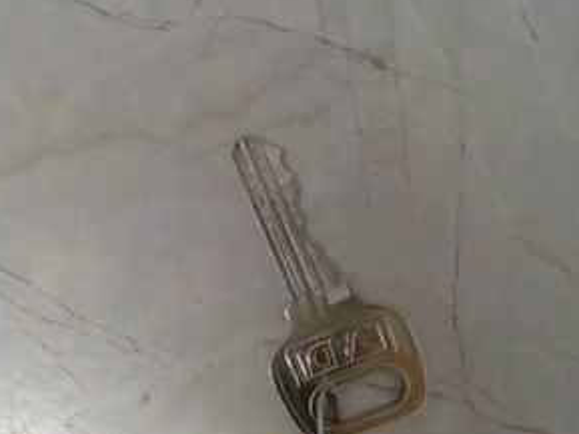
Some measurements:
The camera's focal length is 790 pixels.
Question: Estimate the distance between the camera and the spot at pixel (x=109, y=259).
Answer: ~5.3 in

Question: Checking: how far is the spot at pixel (x=153, y=77) from my camera right now?
Answer: ~5.3 in

Question: Give the depth of the spot at pixel (x=235, y=197) relative to the camera.
Answer: ~5.3 in

